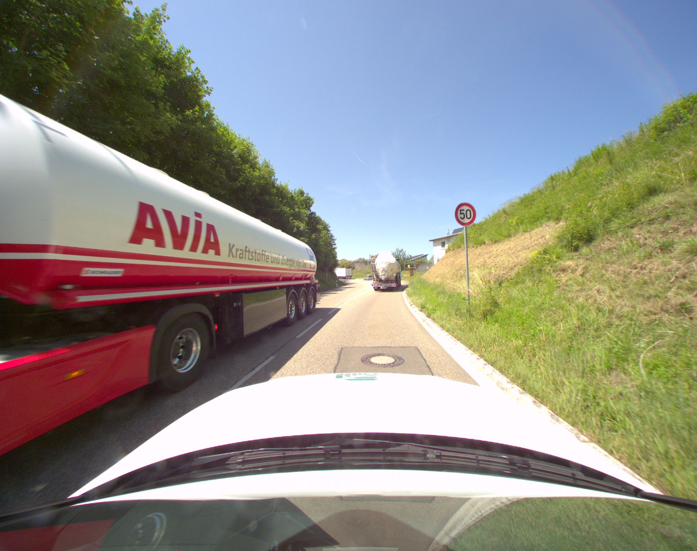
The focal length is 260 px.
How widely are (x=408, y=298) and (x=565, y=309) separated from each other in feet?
36.4

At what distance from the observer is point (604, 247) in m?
5.45

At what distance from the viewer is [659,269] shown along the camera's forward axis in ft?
12.5

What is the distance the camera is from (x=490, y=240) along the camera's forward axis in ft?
51.1

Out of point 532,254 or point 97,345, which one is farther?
point 532,254

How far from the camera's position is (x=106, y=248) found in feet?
9.25

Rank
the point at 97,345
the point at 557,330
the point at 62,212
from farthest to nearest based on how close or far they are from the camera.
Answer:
the point at 557,330, the point at 62,212, the point at 97,345

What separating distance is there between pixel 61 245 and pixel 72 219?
0.29 metres

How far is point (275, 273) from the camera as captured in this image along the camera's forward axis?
293 inches

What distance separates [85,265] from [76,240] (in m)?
0.26

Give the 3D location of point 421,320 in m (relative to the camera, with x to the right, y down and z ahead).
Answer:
(2.18, 1.48, 8.41)

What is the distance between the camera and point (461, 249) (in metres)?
23.5

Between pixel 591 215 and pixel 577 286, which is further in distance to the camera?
pixel 591 215

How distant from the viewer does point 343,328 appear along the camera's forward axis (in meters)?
7.57

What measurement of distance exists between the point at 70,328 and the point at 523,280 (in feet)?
27.6

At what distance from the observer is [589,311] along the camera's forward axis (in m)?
3.87

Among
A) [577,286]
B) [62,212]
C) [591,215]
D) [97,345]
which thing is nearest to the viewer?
[97,345]

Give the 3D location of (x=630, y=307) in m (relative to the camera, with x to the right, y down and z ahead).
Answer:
(3.66, 0.44, 3.45)

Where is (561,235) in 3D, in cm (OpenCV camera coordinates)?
(548, -101, 687)

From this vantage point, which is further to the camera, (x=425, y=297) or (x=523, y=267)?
(x=425, y=297)

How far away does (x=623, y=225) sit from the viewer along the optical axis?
5.71m

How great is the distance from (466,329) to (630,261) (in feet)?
9.44

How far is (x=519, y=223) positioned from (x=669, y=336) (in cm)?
1235
